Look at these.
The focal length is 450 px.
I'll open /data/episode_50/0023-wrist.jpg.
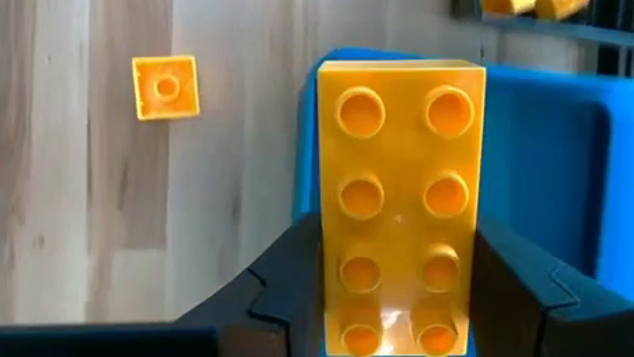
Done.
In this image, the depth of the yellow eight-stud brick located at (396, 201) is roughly 9 centimetres.
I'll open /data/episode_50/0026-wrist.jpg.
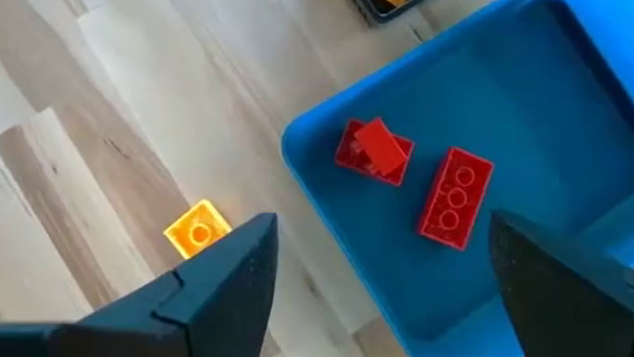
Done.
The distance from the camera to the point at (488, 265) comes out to 33 centimetres.
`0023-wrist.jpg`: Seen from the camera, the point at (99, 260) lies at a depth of 27 centimetres.
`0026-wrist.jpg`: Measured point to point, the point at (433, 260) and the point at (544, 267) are 26 centimetres apart.
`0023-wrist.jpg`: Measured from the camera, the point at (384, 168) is 9 centimetres away.
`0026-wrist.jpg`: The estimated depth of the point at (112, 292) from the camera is 31 centimetres.
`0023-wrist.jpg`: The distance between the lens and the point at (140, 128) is 27 centimetres.
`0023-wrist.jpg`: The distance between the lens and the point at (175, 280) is 29 centimetres.
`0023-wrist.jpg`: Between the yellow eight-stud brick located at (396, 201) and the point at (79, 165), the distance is 23 centimetres.
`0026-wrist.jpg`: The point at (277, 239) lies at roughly 10 centimetres from the camera.
